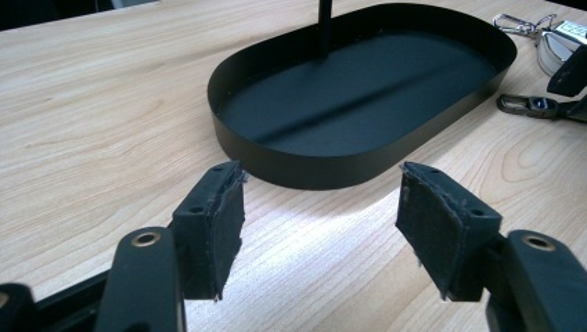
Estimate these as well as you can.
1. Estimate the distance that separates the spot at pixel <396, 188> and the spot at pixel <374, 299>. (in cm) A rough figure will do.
Estimated: 7 cm.
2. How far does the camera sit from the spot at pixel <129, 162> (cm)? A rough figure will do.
About 20 cm from the camera.
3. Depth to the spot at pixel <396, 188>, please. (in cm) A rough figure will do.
About 19 cm.
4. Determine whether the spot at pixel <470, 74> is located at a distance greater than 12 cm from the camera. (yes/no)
yes
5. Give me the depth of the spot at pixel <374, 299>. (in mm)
About 145 mm from the camera.
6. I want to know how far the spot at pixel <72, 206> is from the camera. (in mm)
Around 178 mm.
